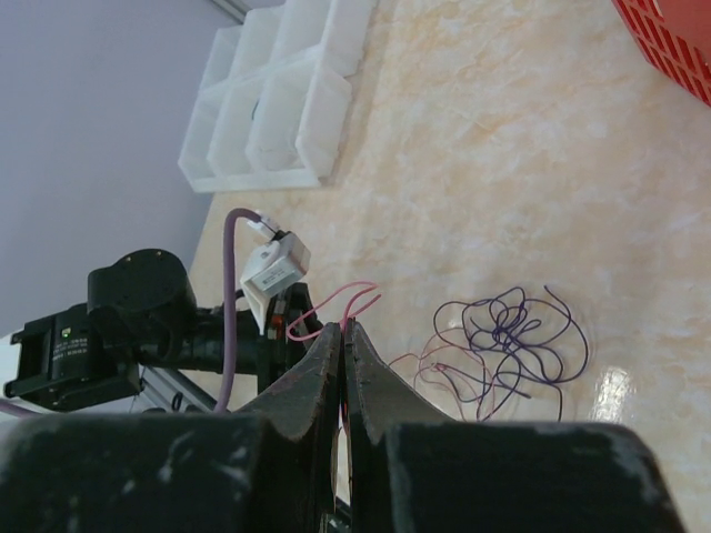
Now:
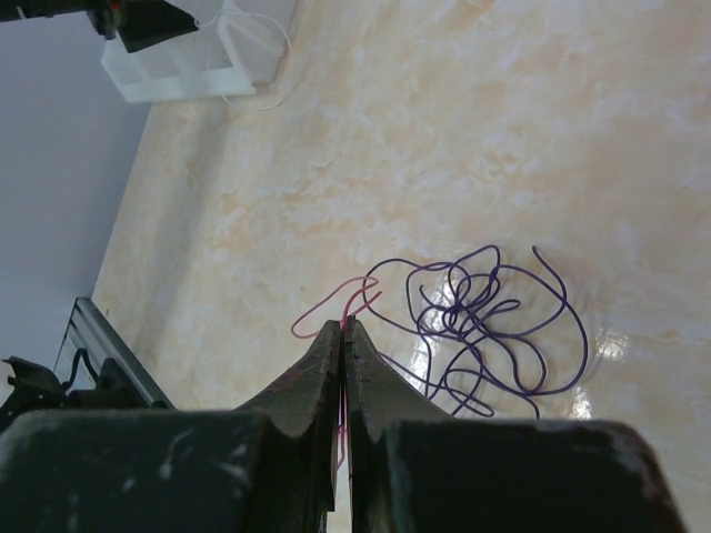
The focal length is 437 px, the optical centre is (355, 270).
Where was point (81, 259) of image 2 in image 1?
hidden
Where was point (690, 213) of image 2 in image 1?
[638, 259]
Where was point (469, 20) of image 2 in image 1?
[482, 138]
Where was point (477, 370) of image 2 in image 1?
[516, 371]
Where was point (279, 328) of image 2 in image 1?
hidden
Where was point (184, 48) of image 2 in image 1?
[260, 154]
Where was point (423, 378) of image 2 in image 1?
[481, 379]
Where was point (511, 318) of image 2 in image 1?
[536, 333]
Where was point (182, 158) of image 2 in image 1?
[250, 235]
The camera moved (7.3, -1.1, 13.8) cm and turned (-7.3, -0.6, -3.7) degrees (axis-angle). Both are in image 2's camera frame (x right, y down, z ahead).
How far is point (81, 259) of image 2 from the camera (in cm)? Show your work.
Match in image 1: hidden, so can't triangulate
Estimated depth: about 74.9 cm
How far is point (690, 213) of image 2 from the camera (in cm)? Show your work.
Match in image 1: (638, 259)
Lens distortion: small
Corrected for the turn = (638, 259) rotated by (7.3, 0.6, 3.7) degrees = (649, 221)
Shift in x = 649 - 690 = -41 px
Pixels from centre = 649 - 355 = 294 px
Depth = (focal length * move right - pixels from centre * move ahead) / shift = (437 * 7.3 - 294 * 13.8) / (-41) = (3190.1 - 4057.2) / (-41) = -867.1 / (-41) = 21.1 cm
